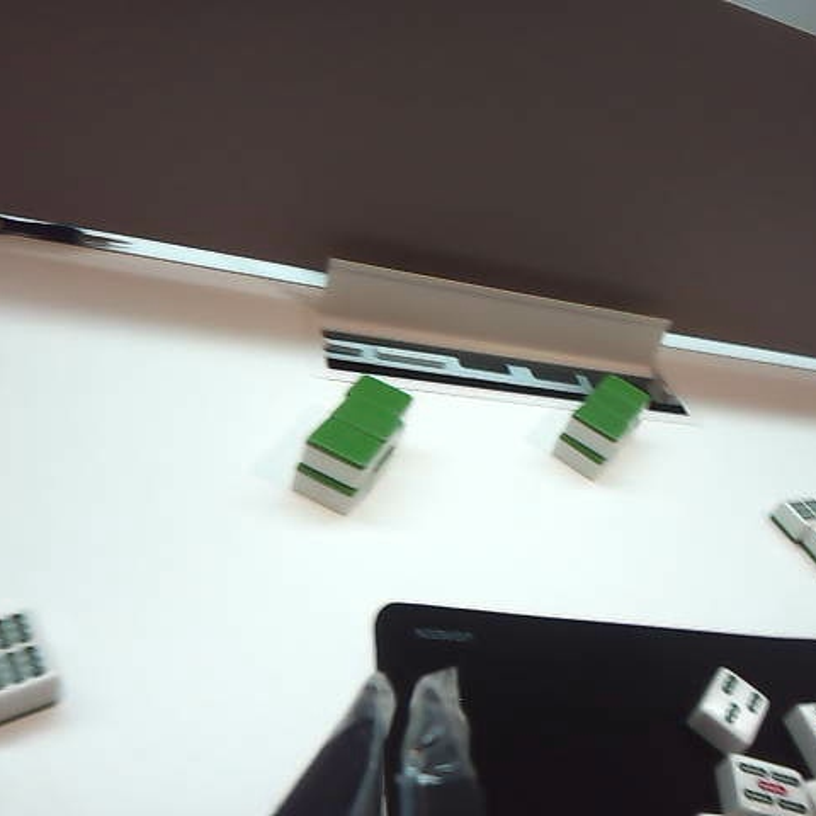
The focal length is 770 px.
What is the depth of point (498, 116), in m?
0.674
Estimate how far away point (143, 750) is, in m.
0.356
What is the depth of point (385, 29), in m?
0.610
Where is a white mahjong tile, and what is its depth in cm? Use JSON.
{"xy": [728, 713], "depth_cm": 45.4}
